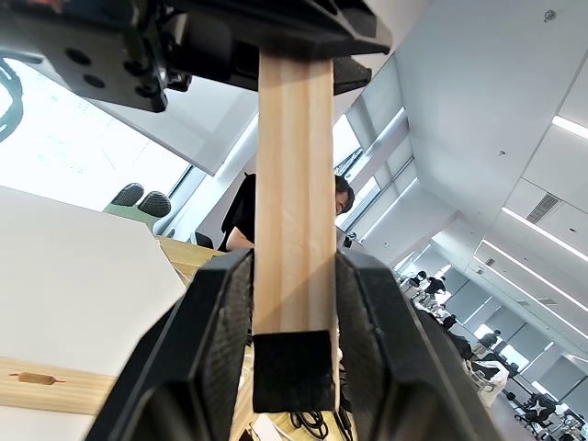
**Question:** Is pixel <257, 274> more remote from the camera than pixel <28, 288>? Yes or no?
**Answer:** No

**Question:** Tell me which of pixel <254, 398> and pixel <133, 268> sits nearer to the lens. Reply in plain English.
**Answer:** Looking at pixel <254, 398> and pixel <133, 268>, what sits nearer the lens is pixel <254, 398>.

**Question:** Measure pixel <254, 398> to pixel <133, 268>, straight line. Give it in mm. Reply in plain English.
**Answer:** The straight-line distance between pixel <254, 398> and pixel <133, 268> is 529 millimetres.

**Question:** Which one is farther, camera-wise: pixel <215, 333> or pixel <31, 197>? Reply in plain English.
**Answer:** As for pixel <215, 333> and pixel <31, 197>, the farther away is pixel <31, 197>.

